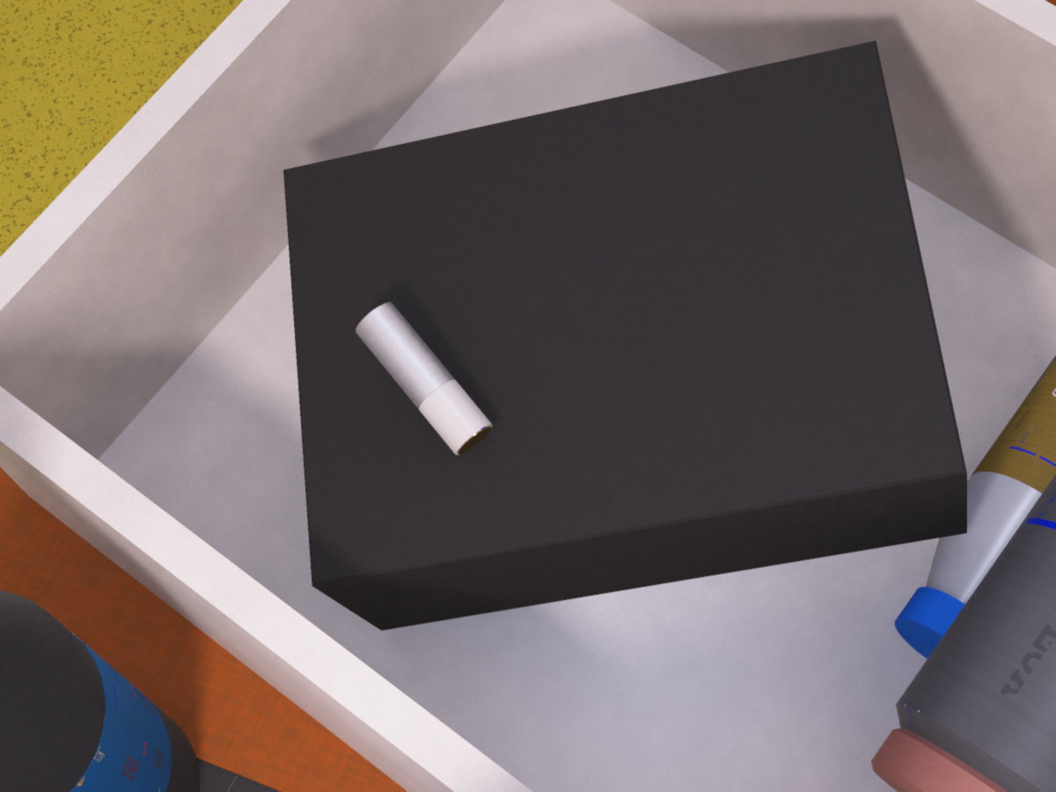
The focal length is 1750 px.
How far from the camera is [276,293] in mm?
646

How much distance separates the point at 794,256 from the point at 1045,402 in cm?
11.0

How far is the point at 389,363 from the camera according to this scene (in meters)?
0.528

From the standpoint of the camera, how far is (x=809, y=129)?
54.2 centimetres

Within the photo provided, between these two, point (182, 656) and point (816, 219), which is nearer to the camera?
point (816, 219)

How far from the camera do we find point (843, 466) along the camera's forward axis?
50.5 cm

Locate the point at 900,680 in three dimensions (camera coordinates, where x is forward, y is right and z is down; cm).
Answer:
(58.0, 12.4, 9.5)

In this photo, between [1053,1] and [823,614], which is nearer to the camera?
[823,614]

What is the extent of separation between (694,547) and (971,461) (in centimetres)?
12.6

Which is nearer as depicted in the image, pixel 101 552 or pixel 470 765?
pixel 470 765

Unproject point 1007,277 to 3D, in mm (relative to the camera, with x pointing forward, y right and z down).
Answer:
(634, 174, -43)

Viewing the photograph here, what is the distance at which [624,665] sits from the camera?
58.7cm

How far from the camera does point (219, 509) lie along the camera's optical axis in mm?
615

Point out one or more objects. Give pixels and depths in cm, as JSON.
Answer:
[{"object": "box", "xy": [624, 347], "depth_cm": 53.2}]

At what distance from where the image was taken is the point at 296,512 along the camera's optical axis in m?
0.613

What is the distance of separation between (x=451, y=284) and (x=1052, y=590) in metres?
0.203

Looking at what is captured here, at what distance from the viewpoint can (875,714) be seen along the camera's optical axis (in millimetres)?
577

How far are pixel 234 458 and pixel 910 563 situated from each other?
0.784ft
